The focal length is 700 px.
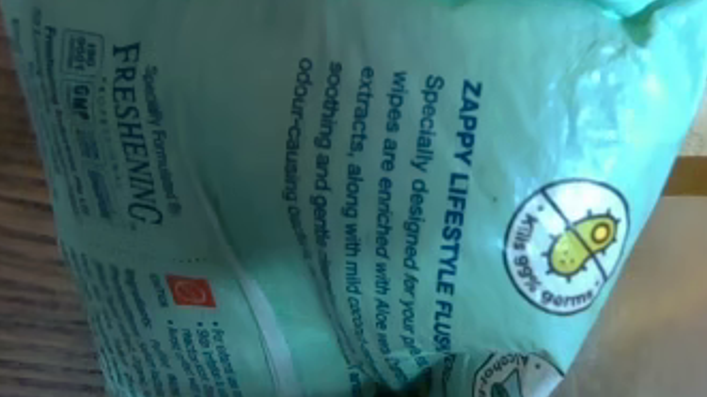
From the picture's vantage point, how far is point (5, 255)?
12.8 cm

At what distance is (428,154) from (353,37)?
0.01 meters

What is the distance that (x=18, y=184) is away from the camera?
0.411 ft

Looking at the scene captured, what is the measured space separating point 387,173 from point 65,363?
0.09 metres

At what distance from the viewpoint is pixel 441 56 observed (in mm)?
71

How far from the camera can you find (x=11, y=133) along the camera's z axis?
12.3 centimetres

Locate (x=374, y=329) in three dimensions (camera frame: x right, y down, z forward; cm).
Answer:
(0.3, 1.5, 8.2)

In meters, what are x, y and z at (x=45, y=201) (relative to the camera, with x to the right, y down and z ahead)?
(-0.053, 0.000, 0.127)

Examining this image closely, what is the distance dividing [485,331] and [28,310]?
0.09 metres

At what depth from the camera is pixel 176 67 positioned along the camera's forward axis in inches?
3.20

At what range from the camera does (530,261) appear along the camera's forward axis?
7.5cm

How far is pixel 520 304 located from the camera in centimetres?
7.6

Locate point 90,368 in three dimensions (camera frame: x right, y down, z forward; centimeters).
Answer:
(-4.8, 3.2, 13.5)

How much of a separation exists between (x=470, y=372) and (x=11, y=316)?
0.09 meters

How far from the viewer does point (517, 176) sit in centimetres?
7.2

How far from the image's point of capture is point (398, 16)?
73 millimetres

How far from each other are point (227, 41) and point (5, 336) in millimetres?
84

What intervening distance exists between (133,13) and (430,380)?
0.180 ft
